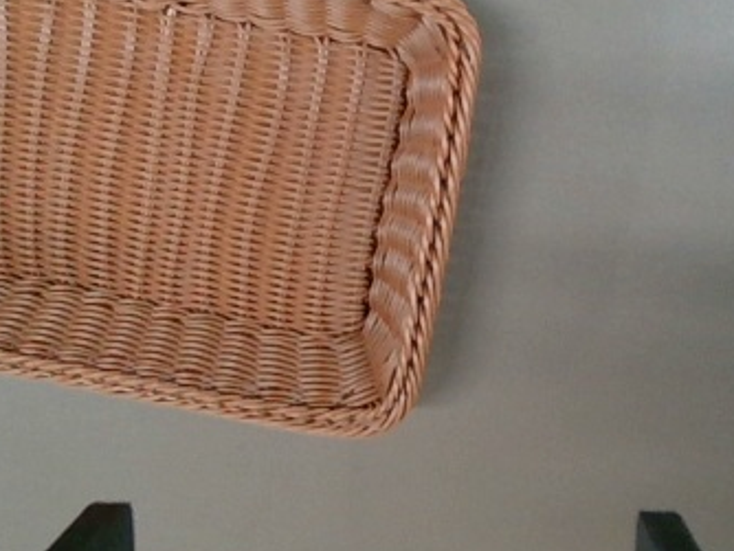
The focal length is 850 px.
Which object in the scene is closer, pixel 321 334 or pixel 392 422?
pixel 392 422

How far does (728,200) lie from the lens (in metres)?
0.487

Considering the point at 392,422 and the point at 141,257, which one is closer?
the point at 392,422

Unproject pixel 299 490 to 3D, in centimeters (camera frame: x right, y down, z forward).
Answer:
(-4.2, 13.7, 55.8)

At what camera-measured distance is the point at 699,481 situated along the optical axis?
1.758ft

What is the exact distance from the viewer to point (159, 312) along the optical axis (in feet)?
1.716

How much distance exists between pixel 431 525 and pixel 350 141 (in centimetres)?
25.4

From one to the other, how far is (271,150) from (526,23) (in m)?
0.163

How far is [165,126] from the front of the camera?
49.8 cm

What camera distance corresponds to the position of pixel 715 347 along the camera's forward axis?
512 millimetres

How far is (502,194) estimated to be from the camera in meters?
0.496

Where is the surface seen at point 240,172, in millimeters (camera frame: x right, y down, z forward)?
(-72, -61, 501)

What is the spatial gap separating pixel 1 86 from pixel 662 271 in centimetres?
40.0

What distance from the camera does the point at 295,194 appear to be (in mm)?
501

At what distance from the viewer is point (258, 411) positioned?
0.481 m

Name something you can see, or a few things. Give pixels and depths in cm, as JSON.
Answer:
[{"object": "basket", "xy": [434, 229], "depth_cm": 44.3}]

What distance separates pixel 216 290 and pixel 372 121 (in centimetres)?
14.0

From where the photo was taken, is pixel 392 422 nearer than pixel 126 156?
Yes
